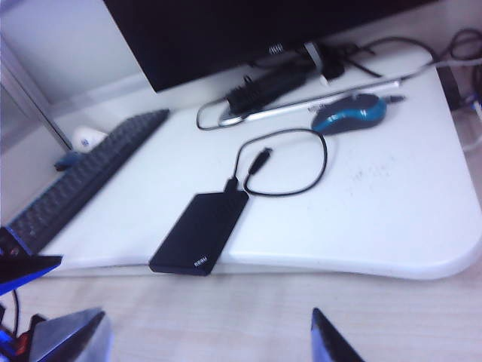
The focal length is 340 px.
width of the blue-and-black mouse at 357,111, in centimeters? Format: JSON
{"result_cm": 4.4}
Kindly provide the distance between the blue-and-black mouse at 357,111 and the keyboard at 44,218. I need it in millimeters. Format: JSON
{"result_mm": 510}
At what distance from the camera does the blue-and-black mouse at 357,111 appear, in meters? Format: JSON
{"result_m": 0.424}
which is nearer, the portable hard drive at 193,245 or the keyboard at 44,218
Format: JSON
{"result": "portable hard drive"}
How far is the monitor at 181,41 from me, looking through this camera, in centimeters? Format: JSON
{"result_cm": 60.2}
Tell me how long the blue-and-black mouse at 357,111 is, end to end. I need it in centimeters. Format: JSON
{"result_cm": 9.2}
